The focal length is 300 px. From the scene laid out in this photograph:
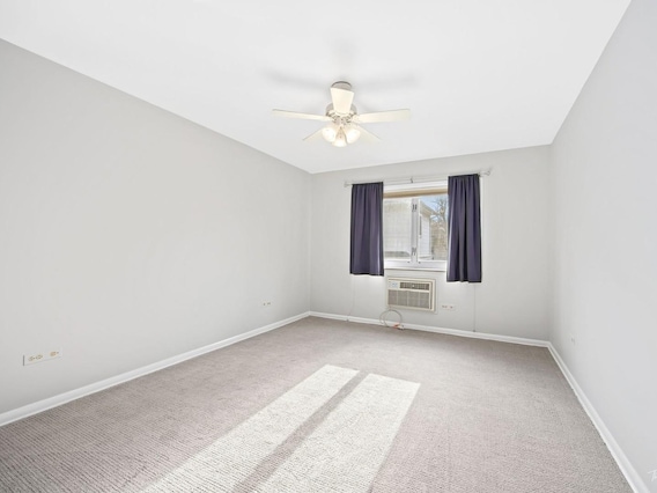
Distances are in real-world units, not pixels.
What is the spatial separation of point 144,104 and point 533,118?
3813 mm

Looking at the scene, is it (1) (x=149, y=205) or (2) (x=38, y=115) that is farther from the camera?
(1) (x=149, y=205)

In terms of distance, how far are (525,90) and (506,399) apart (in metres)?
2.57

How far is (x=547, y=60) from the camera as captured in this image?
2.07m

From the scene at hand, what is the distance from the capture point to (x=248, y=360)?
3258mm

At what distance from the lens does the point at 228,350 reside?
358 cm

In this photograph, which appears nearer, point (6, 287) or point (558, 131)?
point (6, 287)

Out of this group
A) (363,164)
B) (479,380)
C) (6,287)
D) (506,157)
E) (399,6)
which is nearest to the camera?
(399,6)

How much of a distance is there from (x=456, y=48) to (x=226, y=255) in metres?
3.11

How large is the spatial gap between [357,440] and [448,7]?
2.63m

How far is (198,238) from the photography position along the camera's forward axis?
3.42 m

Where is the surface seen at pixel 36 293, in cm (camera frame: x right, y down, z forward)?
(-210, 34, 226)

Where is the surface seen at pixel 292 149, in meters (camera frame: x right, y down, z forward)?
(-0.49, -1.33, 4.15)

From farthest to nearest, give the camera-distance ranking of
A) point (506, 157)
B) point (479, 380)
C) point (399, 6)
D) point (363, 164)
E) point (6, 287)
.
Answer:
point (363, 164)
point (506, 157)
point (479, 380)
point (6, 287)
point (399, 6)

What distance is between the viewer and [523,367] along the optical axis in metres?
3.02

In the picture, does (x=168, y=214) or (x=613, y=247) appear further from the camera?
(x=168, y=214)

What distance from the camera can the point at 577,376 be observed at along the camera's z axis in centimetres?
246

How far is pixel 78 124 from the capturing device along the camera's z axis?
2473mm

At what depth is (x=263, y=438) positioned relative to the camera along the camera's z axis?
1.95m

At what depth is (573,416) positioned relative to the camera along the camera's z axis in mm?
2120

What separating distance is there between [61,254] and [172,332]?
4.01 ft

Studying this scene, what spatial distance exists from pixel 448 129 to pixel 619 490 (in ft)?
10.3

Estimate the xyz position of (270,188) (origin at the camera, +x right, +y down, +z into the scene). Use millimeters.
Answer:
(-847, -856, 4452)
